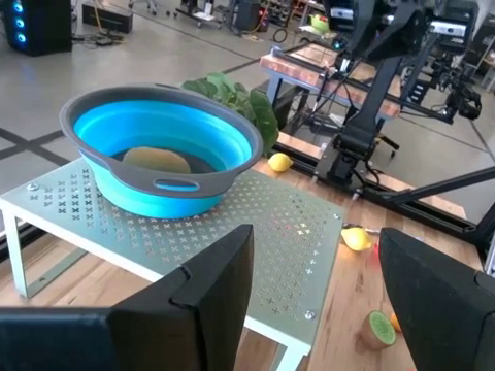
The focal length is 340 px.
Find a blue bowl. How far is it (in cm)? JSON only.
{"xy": [158, 116], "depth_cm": 42.0}
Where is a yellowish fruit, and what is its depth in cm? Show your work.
Position in the image: (161, 160)
Edge pixels: (124, 154), (188, 164)
Apparent size = √((188 - 124)² + (164 - 154)²) = 65 px
True size ≈ 7.3 cm
Distance = focal length · true size / apparent size = 340 · 7.3 / 65 = 38.2 cm
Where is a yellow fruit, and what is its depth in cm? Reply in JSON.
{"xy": [279, 161], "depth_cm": 77.9}
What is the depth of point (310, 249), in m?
0.375
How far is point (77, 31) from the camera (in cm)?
353.2
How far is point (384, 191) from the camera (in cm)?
83.9
